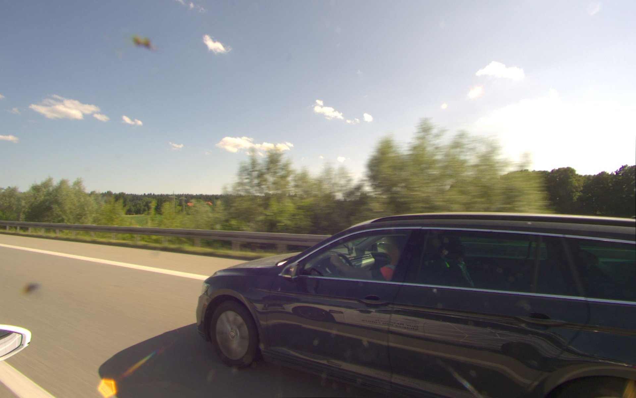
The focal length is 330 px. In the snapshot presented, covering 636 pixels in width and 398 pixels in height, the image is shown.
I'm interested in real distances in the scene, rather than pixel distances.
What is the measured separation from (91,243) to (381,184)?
40.6 feet

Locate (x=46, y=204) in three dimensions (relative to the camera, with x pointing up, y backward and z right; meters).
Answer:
(0.10, -33.04, -27.58)

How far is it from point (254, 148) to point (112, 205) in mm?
12343

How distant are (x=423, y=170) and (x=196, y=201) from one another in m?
15.6

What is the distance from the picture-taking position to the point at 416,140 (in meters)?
13.3

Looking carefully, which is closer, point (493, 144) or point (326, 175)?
point (493, 144)

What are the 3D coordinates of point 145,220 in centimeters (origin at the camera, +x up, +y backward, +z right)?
(-110, -2453, -1306)

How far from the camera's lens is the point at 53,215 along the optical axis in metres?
29.4

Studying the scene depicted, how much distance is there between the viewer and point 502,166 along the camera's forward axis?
42.6ft

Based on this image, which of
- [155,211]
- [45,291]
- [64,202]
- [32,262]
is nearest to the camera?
[45,291]

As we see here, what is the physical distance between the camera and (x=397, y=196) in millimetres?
12159

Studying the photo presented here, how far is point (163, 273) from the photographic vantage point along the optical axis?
7.52 meters

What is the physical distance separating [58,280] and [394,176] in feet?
34.7

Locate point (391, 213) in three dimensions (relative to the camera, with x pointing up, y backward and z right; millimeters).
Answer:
(-305, -12174, 2726)

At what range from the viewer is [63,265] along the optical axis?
856 cm

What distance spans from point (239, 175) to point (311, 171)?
3.75 m

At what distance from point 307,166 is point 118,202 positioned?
583 inches

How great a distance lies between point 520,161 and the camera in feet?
41.2

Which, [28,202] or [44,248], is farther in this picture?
[28,202]

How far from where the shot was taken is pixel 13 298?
216 inches

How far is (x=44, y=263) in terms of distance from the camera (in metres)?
8.95

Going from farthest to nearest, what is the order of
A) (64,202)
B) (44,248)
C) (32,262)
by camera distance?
(64,202) > (44,248) > (32,262)

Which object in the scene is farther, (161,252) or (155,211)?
(155,211)
